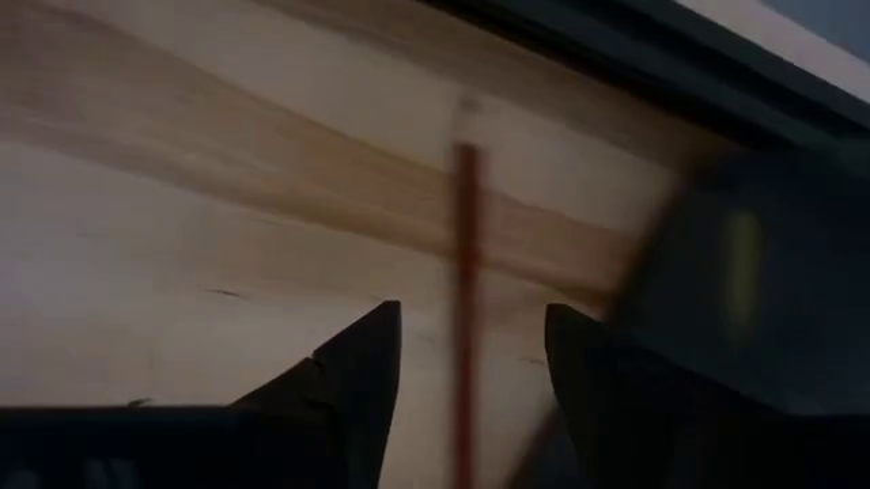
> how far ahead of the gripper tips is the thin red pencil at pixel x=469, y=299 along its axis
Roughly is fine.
About 3 cm, forward only.
